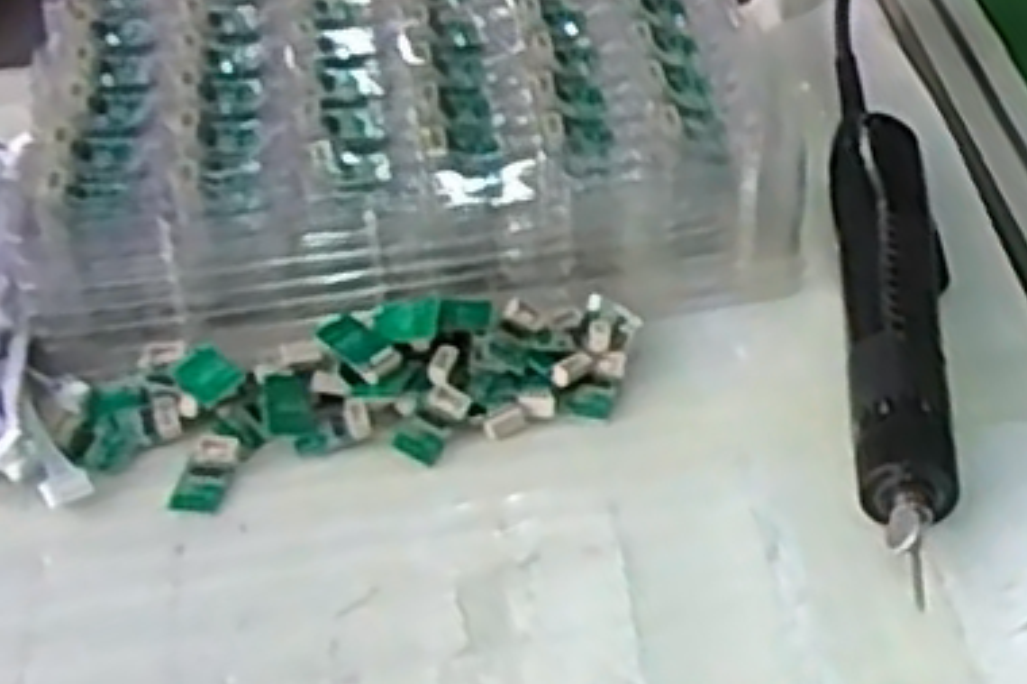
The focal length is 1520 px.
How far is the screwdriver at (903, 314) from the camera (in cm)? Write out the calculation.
Opposite edges: (879, 111), (924, 603)
Physical size across the view ≈ 18.4 cm
Size in the image = √((924 − 879)² + (603 − 111)²) = 494 px
Depth = focal length × physical size ÷ size in the image = 1520 × 18.4 ÷ 494 = 56.6 cm
